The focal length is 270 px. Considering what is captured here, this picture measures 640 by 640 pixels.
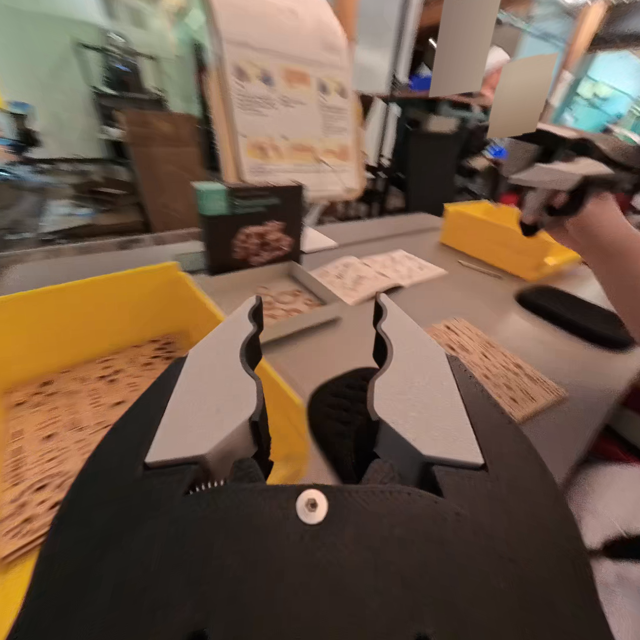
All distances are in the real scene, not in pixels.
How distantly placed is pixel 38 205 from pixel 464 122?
15.753 feet

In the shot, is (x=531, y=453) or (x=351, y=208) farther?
(x=351, y=208)

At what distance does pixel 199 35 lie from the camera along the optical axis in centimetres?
307.7

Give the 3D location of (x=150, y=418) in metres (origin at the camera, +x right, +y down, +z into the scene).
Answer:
(-0.045, 0.026, 0.071)

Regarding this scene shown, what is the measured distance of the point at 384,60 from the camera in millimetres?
4611

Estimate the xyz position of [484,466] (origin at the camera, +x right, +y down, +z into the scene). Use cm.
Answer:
(3.7, 3.3, 6.0)

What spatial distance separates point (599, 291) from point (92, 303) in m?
0.959

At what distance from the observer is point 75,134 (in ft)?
15.494

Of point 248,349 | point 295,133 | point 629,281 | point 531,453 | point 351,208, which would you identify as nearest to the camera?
point 531,453

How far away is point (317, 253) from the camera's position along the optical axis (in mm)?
665

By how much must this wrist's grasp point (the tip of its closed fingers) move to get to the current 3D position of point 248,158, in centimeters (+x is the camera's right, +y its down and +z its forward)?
(-13.5, -29.2, 35.8)

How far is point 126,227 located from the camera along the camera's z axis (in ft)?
8.126

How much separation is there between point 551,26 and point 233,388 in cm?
749.2

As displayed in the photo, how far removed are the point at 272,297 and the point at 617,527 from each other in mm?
485

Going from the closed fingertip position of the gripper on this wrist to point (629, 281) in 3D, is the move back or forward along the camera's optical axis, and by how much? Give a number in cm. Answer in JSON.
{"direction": "forward", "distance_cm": 15.4}

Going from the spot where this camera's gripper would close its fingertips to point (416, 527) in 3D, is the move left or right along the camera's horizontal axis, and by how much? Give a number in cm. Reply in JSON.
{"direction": "right", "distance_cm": 1.8}

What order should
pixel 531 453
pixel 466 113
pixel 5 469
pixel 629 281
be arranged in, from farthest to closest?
pixel 466 113 > pixel 629 281 > pixel 5 469 > pixel 531 453

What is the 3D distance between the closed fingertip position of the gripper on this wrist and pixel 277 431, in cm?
14.3

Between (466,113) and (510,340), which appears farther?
(466,113)

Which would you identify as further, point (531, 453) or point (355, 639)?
point (531, 453)

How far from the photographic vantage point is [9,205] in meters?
2.963

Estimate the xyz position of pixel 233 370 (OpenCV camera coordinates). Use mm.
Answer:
(-28, 16, 86)

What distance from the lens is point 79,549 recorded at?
48 millimetres

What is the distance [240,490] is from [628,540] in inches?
13.76

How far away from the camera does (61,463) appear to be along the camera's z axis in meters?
0.231

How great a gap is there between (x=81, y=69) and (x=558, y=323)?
6887mm

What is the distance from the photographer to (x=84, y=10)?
13.008 ft
